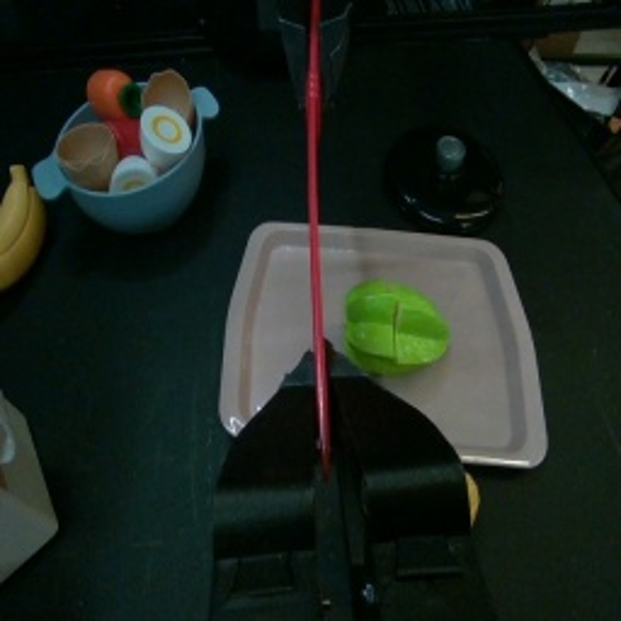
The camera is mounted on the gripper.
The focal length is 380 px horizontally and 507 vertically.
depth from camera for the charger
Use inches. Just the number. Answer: no charger in this image
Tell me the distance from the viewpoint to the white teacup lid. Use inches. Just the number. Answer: white teacup lid not found
